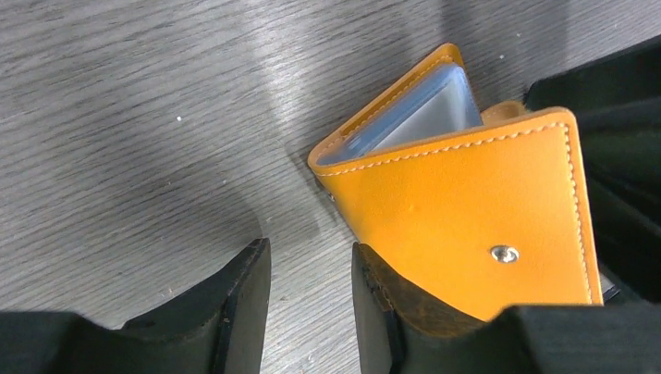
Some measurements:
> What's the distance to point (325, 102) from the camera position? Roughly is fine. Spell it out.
one hundred forty-four millimetres
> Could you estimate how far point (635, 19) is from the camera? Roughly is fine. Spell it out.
two hundred fourteen millimetres
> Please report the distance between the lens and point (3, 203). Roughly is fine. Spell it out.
one hundred six millimetres
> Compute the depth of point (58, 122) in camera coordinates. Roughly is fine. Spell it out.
one hundred six millimetres
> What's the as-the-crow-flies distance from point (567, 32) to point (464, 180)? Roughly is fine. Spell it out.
one hundred twenty-two millimetres
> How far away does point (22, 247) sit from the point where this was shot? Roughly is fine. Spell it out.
one hundred twelve millimetres
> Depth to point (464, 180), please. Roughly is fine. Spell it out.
one hundred twenty-two millimetres
